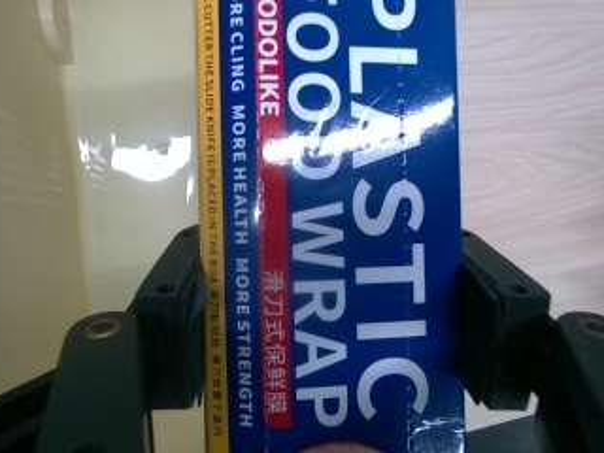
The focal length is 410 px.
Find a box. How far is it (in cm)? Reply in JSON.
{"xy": [329, 127], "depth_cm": 8.3}
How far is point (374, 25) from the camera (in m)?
0.083
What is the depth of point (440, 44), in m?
0.085
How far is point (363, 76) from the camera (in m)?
0.083
